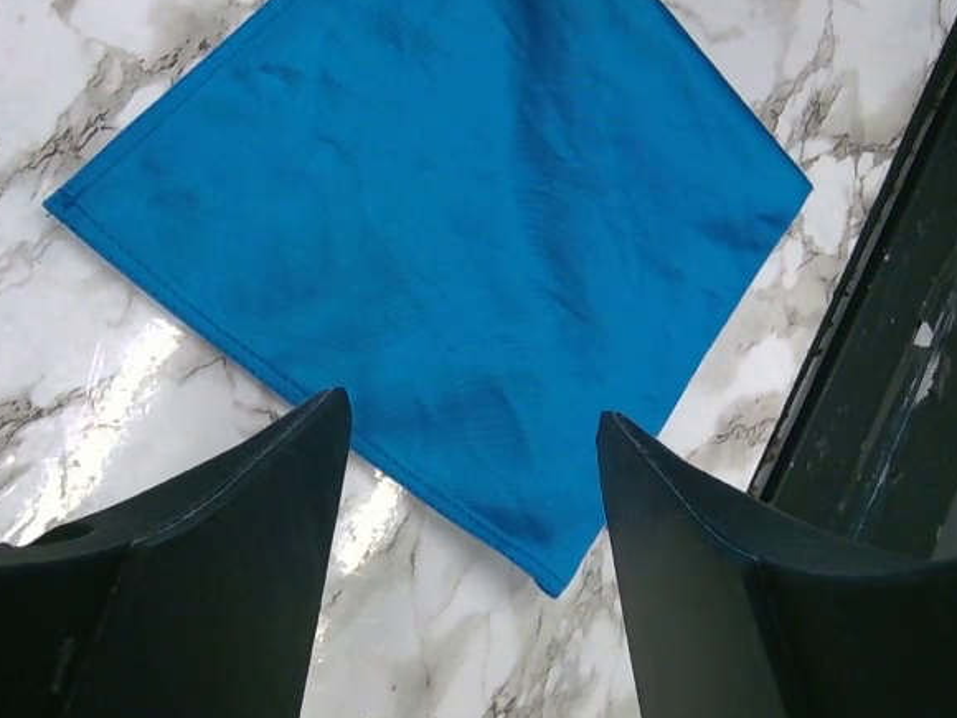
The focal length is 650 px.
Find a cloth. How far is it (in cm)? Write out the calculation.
Position in the image: (462, 190)
Edges: (250, 22), (698, 361)
Size in pixels = √((698 − 250)² + (361 − 22)²) = 562 px
Real size ≈ 24.1 cm
Depth = focal length × real size / size in pixels = 650 × 24.1 / 562 = 27.9 cm
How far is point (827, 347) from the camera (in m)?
0.358
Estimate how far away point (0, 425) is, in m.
0.215
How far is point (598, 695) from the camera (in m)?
0.301
